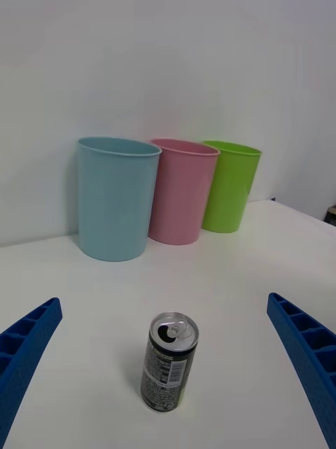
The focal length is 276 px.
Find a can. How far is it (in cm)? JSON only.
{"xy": [168, 363], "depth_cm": 27.4}
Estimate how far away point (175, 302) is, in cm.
48.6
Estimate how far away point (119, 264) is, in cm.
56.6
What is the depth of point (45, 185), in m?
0.566
